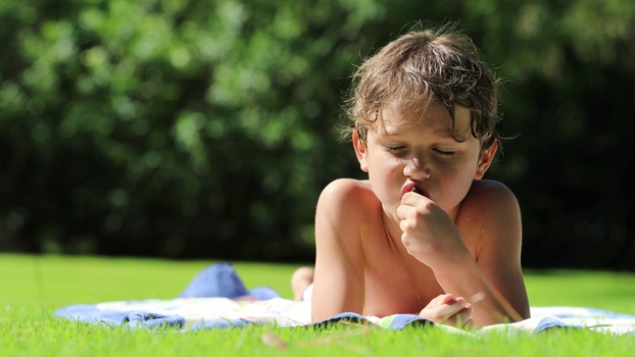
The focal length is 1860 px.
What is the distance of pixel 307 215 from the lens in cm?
2267

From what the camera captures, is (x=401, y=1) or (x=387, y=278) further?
(x=401, y=1)

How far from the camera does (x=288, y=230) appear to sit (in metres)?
23.7

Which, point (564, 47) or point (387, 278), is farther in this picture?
point (564, 47)

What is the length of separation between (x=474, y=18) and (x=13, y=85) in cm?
590

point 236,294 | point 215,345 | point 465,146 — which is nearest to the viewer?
point 215,345

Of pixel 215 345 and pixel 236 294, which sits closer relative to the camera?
pixel 215 345

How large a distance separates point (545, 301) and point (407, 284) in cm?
630

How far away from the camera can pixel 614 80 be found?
76.1 feet

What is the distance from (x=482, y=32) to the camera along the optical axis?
69.6 feet

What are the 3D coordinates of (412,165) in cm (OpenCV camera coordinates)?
(29, -4, 560)

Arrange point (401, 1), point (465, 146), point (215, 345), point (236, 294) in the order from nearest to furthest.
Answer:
point (215, 345) < point (465, 146) < point (236, 294) < point (401, 1)

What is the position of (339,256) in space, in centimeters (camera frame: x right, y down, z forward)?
(7, 25, 597)

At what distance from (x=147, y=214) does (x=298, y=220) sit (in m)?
2.09

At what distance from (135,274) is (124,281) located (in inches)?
61.9

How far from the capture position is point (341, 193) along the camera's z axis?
6168 mm

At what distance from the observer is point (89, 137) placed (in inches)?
901

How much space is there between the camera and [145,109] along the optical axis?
894 inches

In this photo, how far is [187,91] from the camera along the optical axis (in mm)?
23096

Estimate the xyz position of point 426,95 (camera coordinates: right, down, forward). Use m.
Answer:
(0.33, -0.25, 5.66)

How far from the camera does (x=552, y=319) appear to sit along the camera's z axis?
5191 mm

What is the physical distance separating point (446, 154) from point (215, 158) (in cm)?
1665

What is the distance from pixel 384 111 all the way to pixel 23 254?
58.6 feet
